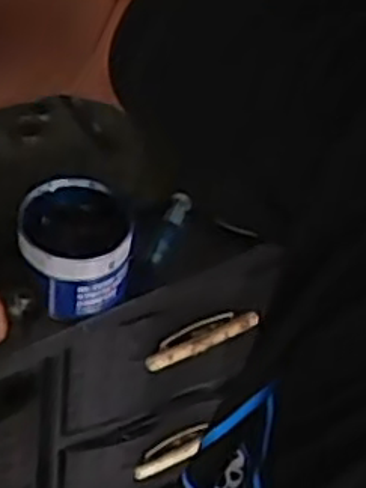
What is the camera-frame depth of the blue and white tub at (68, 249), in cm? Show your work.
Edges: (75, 176), (75, 320)
True size parallel to the image plane ≈ 13.0 cm
Size in the image = 320 - 176 = 144 px
Focal length ≈ 900 px
Depth = focal length · true size / size in the image = 900 · 13.0 / 144 = 81.2 cm
